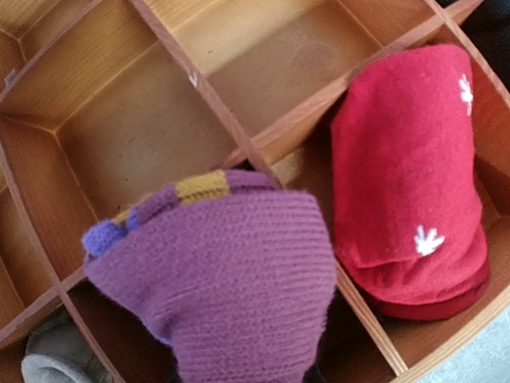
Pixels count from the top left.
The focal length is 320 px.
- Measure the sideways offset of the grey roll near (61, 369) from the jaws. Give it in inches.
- Left 2.8 in.
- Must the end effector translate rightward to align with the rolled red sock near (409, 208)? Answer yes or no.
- Yes.
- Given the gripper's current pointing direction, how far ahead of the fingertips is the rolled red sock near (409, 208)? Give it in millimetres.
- About 8 mm.
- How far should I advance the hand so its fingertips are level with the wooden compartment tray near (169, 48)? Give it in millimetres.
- About 42 mm.
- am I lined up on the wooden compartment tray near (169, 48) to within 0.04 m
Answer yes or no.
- No.
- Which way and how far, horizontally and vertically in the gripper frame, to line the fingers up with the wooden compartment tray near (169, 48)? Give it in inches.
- Left 1.0 in and up 3.5 in.
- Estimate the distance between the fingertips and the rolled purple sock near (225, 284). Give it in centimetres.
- About 4.8 cm.
